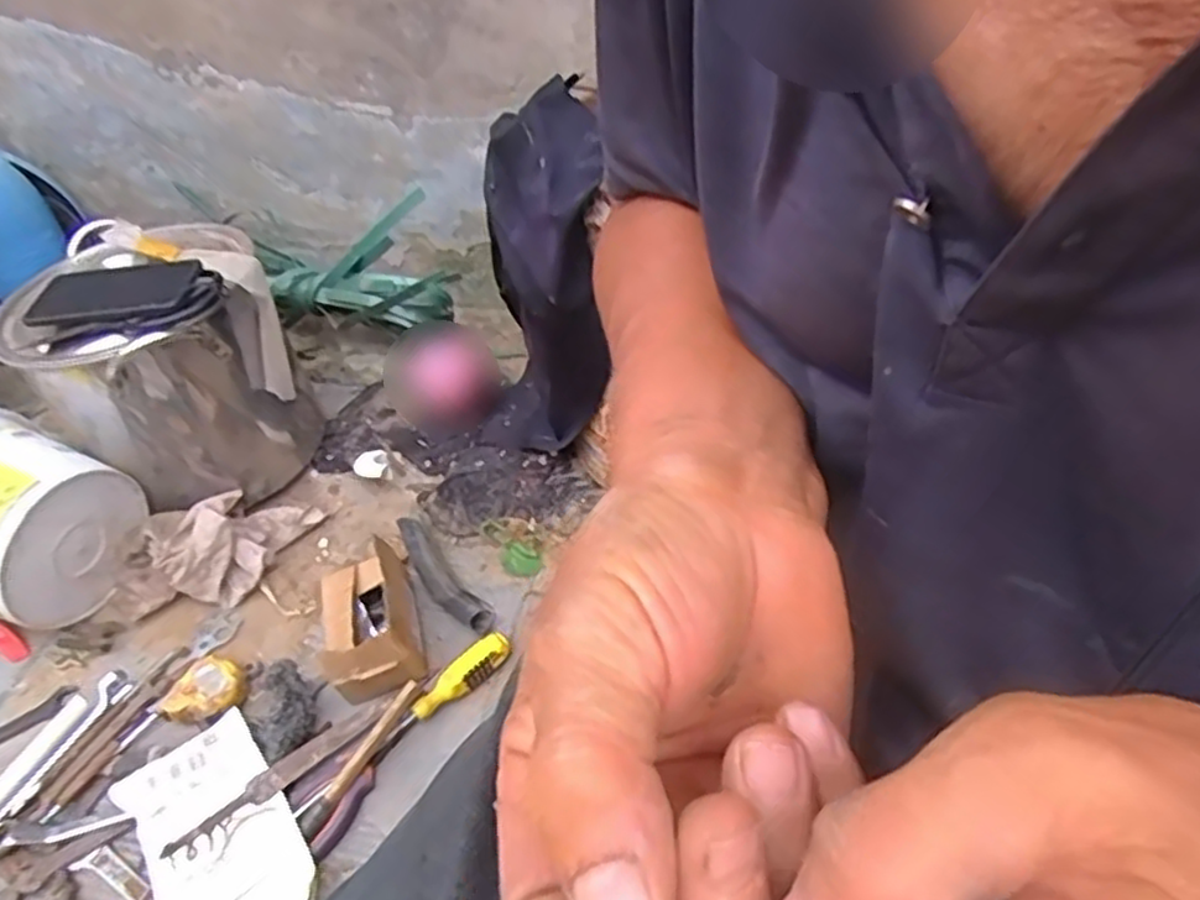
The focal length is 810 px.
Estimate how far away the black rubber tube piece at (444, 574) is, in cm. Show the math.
Edge pixels: (396, 521), (485, 634)
True size ≈ 15.6 cm
Size in pixels = √((485 − 396)² + (634 − 521)²) = 144 px
Depth = focal length × true size ÷ size in pixels = 810 × 15.6 ÷ 144 = 87.8 cm
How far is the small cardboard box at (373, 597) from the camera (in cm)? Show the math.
Edge pixels: (373, 537), (402, 685)
True size ≈ 14.8 cm
Size in pixels = √((402 − 373)² + (685 − 537)²) = 151 px
Depth = focal length × true size ÷ size in pixels = 810 × 14.8 ÷ 151 = 79.4 cm
